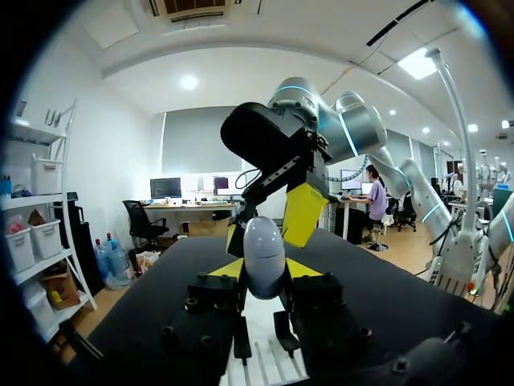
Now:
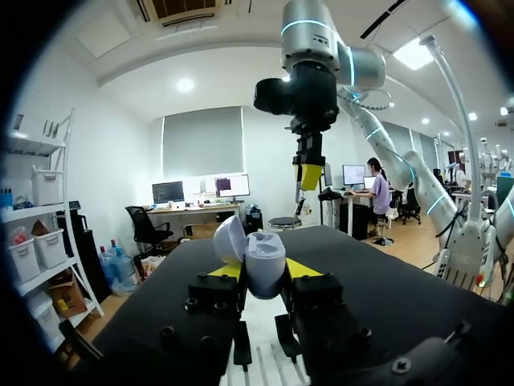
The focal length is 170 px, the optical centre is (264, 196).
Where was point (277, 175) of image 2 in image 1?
hidden
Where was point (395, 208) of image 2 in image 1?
[391, 215]
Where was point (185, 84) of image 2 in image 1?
[189, 81]
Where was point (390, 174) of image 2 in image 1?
[387, 183]
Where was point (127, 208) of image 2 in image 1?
[124, 202]
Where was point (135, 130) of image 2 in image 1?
[136, 124]
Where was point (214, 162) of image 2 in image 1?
[213, 161]
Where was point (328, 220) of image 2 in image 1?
[323, 224]
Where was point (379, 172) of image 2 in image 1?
[377, 179]
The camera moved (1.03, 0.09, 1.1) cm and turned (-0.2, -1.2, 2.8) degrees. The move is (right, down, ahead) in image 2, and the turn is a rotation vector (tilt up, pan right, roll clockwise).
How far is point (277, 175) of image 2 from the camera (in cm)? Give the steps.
Same point in image 1: hidden, so can't triangulate
Depth by eye ~ 276.8 cm
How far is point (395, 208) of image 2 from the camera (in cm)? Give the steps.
Same point in image 1: (391, 215)
Lens distortion: too large to triangulate
Depth by eye ~ 176.7 cm
